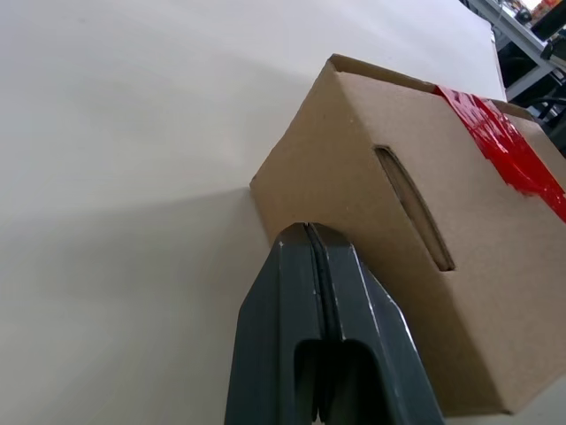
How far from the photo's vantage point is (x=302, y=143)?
0.346 feet

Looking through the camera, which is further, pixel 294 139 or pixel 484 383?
pixel 294 139

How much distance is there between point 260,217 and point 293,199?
19mm

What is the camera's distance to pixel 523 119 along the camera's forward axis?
0.159m

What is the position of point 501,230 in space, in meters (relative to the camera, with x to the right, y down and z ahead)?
(0.061, 0.005, 0.096)

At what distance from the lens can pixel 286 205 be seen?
110mm

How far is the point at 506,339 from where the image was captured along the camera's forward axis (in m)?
0.073

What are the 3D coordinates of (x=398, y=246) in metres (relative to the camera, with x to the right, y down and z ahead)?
(0.026, 0.007, 0.078)

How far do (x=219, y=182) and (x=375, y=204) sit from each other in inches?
2.34

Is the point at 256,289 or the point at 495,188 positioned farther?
the point at 495,188

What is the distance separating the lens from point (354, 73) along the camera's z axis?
0.106 metres

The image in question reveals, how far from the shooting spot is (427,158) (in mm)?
96

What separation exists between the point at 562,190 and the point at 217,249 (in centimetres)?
13.2

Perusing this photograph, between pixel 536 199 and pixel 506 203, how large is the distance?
0.022 meters

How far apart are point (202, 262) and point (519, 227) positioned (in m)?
0.094

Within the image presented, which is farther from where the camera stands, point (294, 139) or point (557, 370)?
point (294, 139)

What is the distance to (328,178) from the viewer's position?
0.096m

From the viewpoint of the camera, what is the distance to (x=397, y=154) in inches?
3.52

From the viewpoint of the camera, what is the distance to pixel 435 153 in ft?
0.329

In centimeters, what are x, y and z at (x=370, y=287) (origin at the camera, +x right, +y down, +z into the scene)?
(1.9, 1.6, 7.5)

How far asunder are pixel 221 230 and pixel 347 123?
51 millimetres
